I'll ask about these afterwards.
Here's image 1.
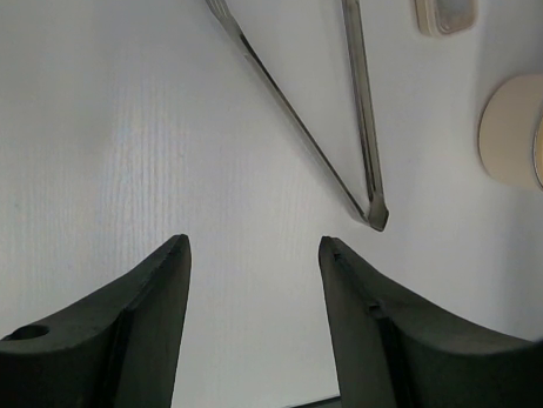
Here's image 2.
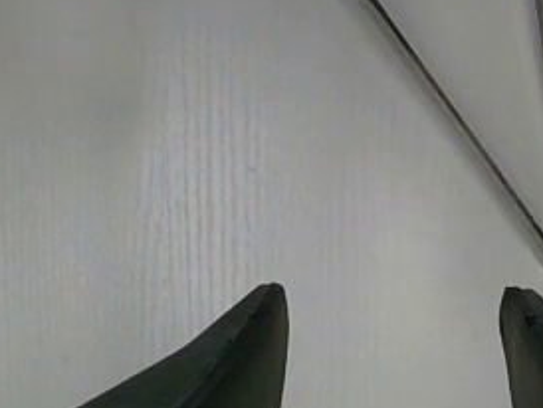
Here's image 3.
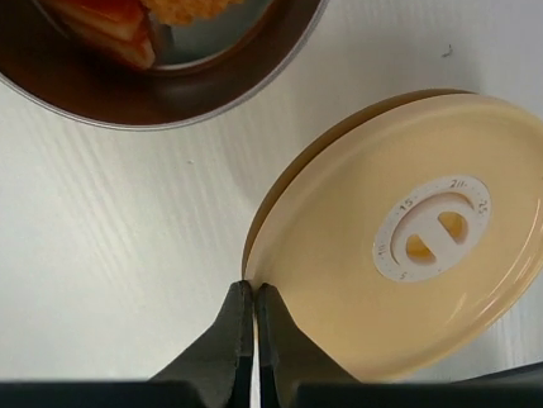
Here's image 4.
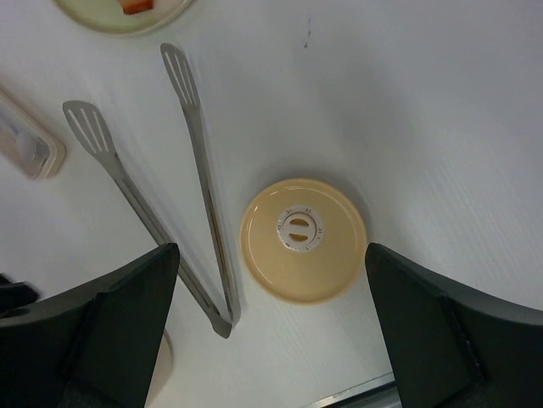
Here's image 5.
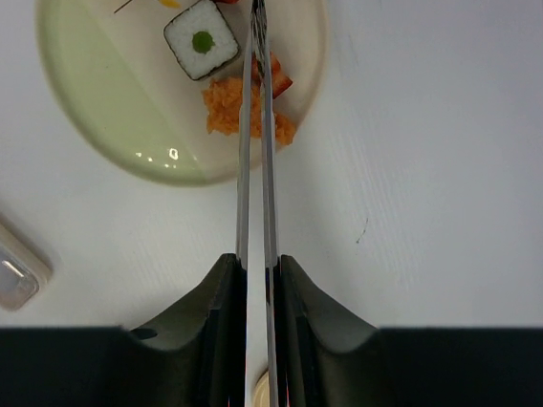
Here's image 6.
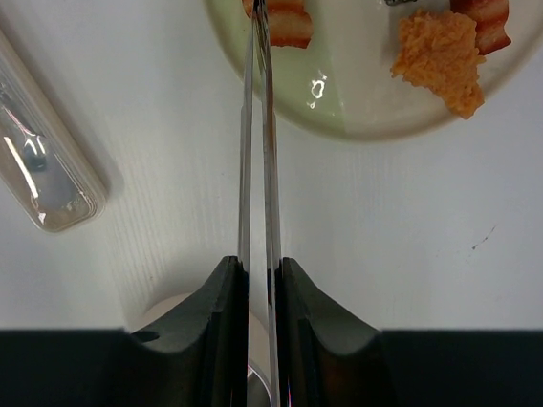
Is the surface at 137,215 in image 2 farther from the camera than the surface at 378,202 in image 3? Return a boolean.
True

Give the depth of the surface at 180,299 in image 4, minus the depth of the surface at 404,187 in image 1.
-3.1 inches

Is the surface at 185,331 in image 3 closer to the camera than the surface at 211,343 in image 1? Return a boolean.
True

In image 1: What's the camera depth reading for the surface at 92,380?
~2.5 inches

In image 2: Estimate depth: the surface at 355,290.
~14.1 inches

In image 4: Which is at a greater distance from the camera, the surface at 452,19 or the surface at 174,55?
The surface at 174,55

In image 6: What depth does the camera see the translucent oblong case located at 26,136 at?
~8.9 inches

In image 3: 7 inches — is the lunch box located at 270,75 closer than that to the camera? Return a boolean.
True

